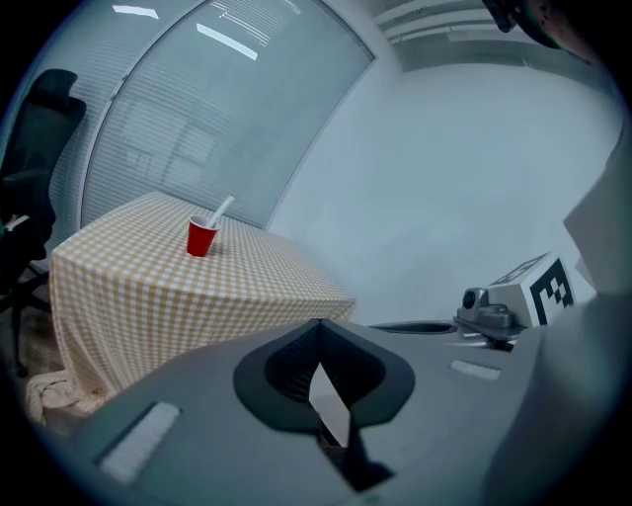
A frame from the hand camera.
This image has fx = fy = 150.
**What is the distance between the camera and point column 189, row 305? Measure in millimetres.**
Approximately 201 millimetres.

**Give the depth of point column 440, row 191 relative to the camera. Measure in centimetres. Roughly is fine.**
Approximately 45 centimetres.

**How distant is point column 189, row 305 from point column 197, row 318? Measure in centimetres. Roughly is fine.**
Approximately 4 centimetres.

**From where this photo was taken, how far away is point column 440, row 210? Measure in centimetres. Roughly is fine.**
Approximately 45 centimetres.

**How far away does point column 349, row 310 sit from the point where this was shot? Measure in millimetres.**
Approximately 566 millimetres.

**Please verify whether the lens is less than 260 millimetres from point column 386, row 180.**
No.

